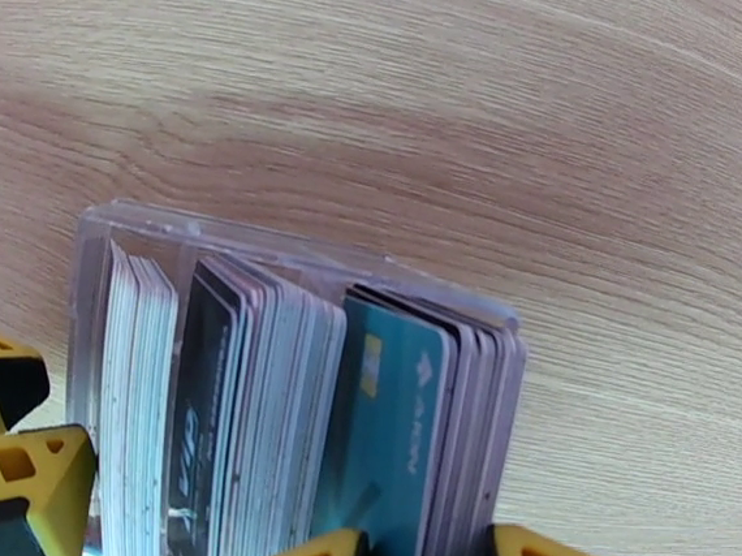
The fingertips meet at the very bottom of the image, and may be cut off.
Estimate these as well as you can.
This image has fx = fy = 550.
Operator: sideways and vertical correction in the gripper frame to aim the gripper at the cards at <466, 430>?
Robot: right by 0.2 in, then up by 1.0 in
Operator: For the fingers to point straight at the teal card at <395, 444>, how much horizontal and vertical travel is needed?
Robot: left by 0.2 in, then up by 0.8 in
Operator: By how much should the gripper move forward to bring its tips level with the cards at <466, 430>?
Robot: 0.2 in
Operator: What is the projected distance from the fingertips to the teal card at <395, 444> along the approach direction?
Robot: 0.4 in
